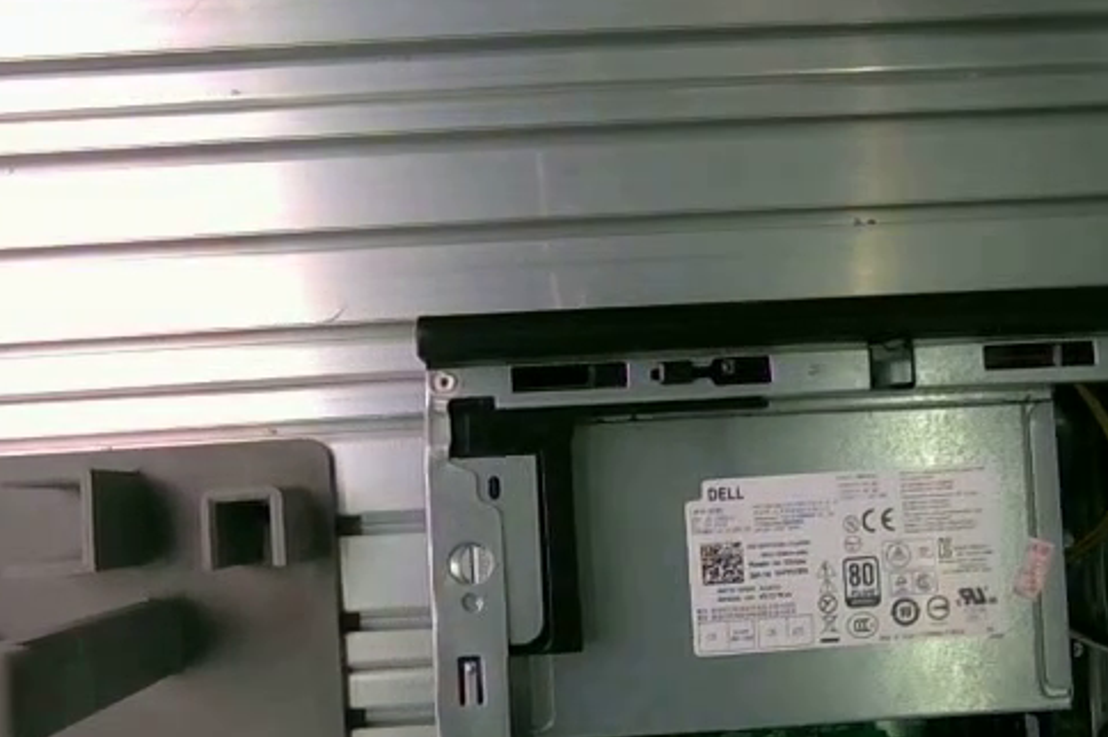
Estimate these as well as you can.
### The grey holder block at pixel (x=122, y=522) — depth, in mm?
Close to 351 millimeters.

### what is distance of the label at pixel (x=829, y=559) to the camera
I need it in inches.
It's roughly 8.7 inches from the lens.

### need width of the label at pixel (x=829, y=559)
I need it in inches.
1.6 inches

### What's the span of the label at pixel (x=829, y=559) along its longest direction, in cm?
around 7.7 centimeters

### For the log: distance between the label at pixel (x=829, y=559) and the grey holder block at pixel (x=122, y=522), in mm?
I'd say 268 millimeters.

